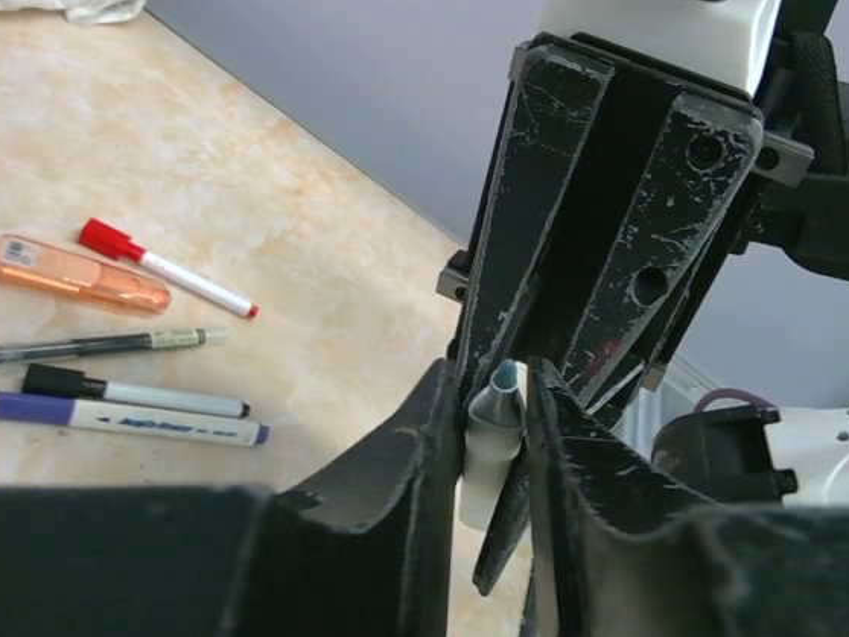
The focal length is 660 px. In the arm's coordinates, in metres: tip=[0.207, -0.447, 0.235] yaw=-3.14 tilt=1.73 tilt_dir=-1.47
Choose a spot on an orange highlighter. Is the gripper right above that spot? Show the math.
Orange highlighter: at (26, 263)
Where the gripper would land: (490, 377)
Offset right in the picture: about -0.151 m
Offset up in the picture: about 0.157 m
Picture right, in the arm's axes = (cos(yaw), sin(yaw)) = (cos(-3.14), sin(-3.14)) = (-1.000, -0.002)
Picture up, in the arm's axes = (-sin(yaw), cos(yaw)) = (0.002, -1.000)
Move = offset right * picture right + offset up * picture up = -0.151 * (-1.000, -0.002) + 0.157 * (0.002, -1.000) = (0.151, -0.157) m
Goal = tip + move = (0.207, -0.447) + (0.151, -0.157) = (0.358, -0.604) m
Distance to move = sqrt(0.151^2 + (-0.157)^2) = 0.218 m
Lined up (within 0.02 m)? 0.218 >= 0.02, so no
